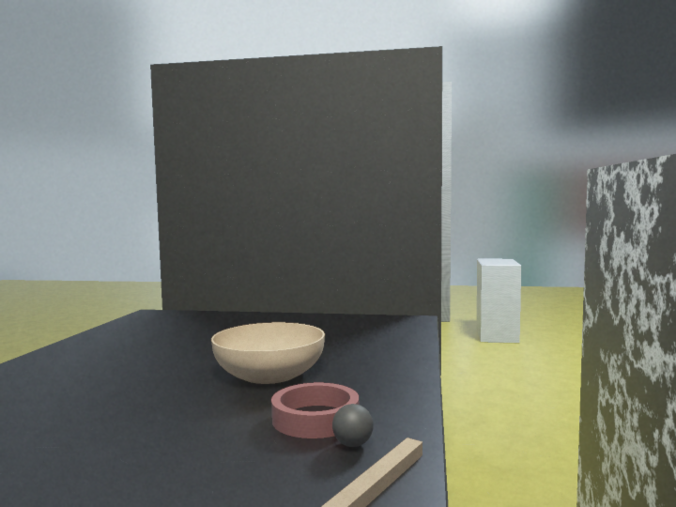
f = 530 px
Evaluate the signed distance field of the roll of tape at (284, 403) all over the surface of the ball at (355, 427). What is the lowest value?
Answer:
~0.7 cm
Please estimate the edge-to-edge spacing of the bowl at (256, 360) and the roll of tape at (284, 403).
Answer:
~4.6 cm
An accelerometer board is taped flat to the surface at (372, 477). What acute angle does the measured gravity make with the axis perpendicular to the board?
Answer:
~1°
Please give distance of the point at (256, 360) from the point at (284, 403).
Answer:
~7.9 cm
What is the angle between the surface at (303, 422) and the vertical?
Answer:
~0°
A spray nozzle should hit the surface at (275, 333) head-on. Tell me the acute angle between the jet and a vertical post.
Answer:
~77°
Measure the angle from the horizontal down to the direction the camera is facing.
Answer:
~6°
